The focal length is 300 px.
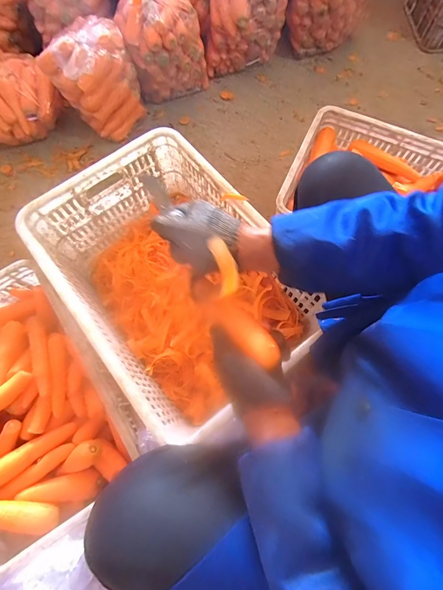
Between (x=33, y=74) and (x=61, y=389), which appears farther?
(x=33, y=74)

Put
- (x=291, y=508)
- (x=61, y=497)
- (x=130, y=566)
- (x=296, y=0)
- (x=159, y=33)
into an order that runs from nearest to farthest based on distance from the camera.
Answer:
(x=291, y=508), (x=130, y=566), (x=61, y=497), (x=159, y=33), (x=296, y=0)

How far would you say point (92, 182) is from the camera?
2.286ft

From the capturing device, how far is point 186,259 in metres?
0.39

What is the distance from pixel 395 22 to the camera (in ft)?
3.84

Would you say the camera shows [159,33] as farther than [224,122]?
No

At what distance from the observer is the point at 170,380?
0.75m

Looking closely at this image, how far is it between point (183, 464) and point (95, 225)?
65.6 centimetres

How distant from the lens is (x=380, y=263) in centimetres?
32.6

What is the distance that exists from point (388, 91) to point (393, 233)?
1.14 m

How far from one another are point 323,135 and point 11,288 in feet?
2.85

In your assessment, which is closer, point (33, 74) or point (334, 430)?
point (334, 430)

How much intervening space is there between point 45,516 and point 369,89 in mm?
1572

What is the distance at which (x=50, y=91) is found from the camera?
101.5 centimetres

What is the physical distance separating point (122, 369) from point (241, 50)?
3.882 ft

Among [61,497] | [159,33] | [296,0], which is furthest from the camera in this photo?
[296,0]

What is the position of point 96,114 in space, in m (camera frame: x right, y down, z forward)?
(-0.411, -0.598, 0.993)

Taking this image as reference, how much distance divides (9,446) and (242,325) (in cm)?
58.0

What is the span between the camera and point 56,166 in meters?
1.08

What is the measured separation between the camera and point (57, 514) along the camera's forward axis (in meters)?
0.58

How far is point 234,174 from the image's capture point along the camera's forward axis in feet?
3.42

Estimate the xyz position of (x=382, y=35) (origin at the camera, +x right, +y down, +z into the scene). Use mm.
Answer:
(628, -1013, 1174)

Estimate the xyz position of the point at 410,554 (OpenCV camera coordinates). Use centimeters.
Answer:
(11.3, 15.5, 17.9)
